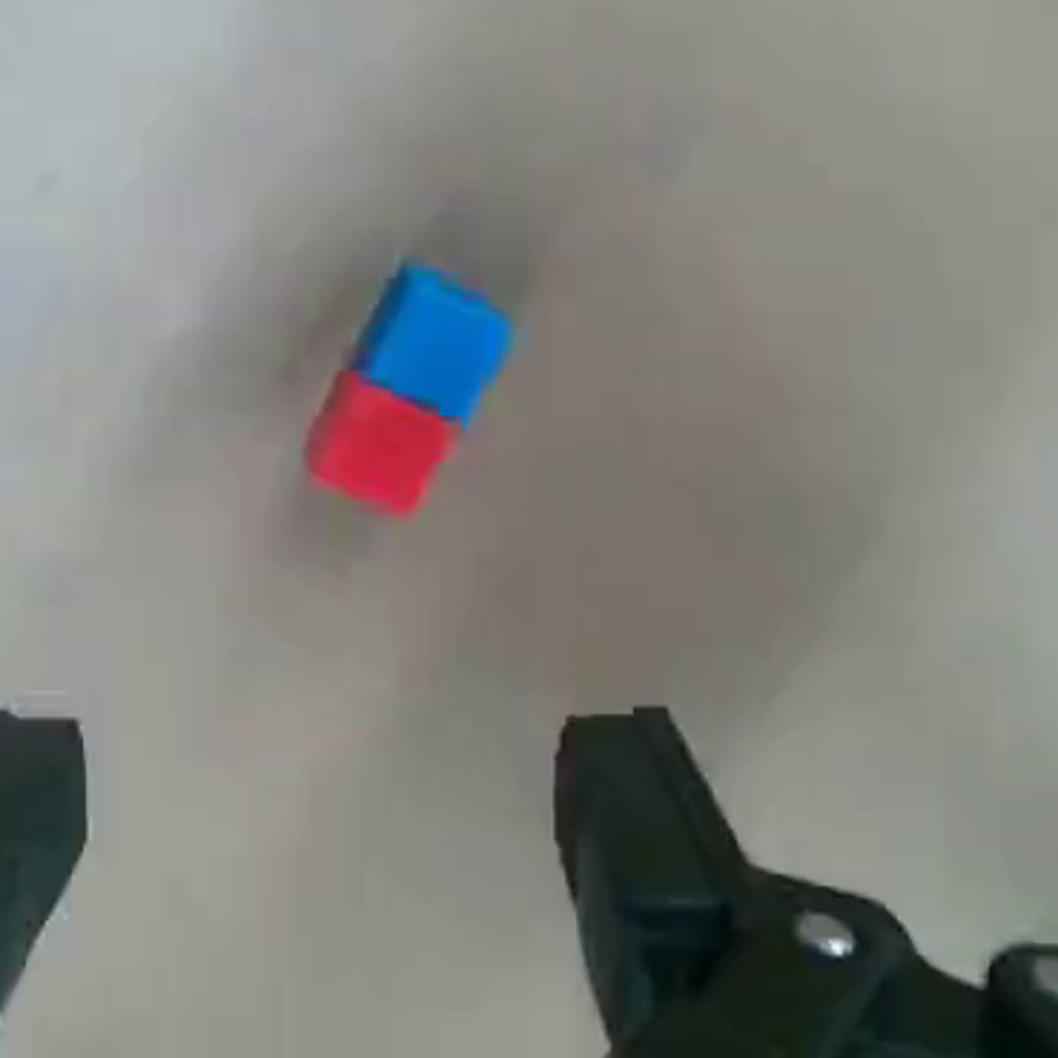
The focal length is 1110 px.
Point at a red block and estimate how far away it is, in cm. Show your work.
Position in the image: (377, 448)
Endpoints: (319, 418), (429, 474)
Span in pixels = √((429 - 319)² + (474 - 418)²) = 123 px
Actual span ≈ 3.8 cm
Depth = focal length · actual span / span in pixels = 1110 · 3.8 / 123 = 34.3 cm
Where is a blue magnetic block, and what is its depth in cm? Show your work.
Position in the image: (434, 342)
Endpoints: (376, 313), (494, 372)
Span in pixels = √((494 - 376)² + (372 - 313)²) = 132 px
Actual span ≈ 4.0 cm
Depth = focal length · actual span / span in pixels = 1110 · 4.0 / 132 = 33.6 cm
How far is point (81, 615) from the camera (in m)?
0.369
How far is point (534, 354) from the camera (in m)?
0.372
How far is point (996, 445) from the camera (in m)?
0.411
